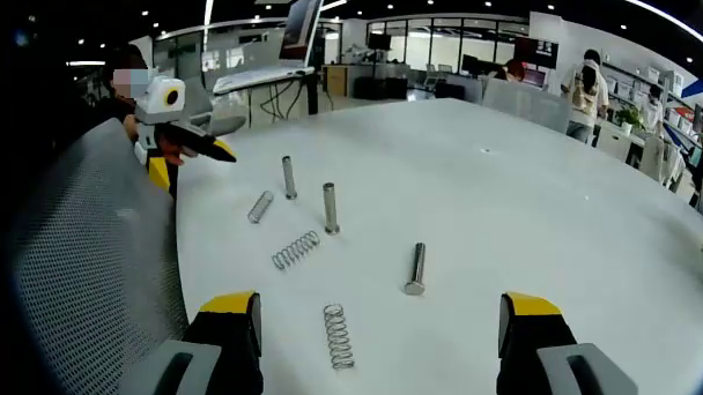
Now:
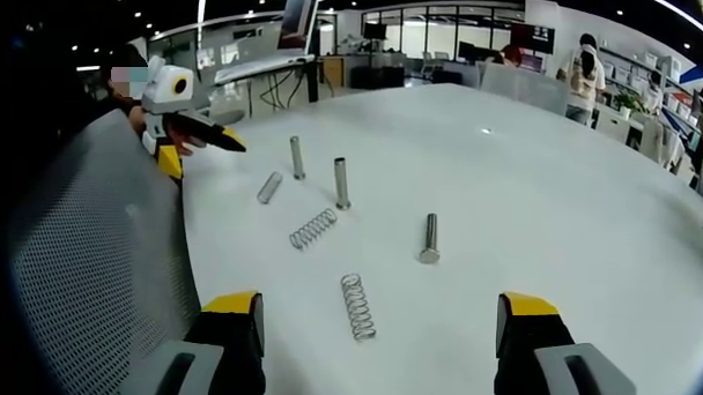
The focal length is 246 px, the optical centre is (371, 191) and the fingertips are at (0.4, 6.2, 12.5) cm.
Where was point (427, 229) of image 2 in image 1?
[414, 260]
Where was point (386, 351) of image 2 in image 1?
[370, 376]
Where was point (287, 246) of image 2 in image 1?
[270, 267]
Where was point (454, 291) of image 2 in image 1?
[439, 323]
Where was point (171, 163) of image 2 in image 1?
[160, 175]
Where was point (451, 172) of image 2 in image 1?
[445, 195]
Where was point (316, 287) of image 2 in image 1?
[298, 311]
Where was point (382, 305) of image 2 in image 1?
[363, 336]
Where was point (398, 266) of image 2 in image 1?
[382, 296]
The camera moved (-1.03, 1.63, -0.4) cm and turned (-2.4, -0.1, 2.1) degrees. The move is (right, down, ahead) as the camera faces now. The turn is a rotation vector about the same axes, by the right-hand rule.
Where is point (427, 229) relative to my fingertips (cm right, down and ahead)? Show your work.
Match in image 1: (414, 260)
Lens distortion: too large to triangulate
Depth ≈ 22.7 cm
Right of the camera ≈ 5.3 cm
Down from the camera ≈ 3.7 cm
Offset = (right, down, depth) − fingertips = (5.3, 3.7, 22.7) − (0.4, 6.2, 12.5) = (4.9, -2.5, 10.2) cm
Between the fingers? no
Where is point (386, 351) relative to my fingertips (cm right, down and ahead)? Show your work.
Match in image 1: (370, 376)
Lens distortion: too large to triangulate
Depth ≈ 13.5 cm
Right of the camera ≈ 1.0 cm
Down from the camera ≈ 10.5 cm
Offset = (right, down, depth) − fingertips = (1.0, 10.5, 13.5) − (0.4, 6.2, 12.5) = (0.6, 4.3, 1.0) cm
Between the fingers? no
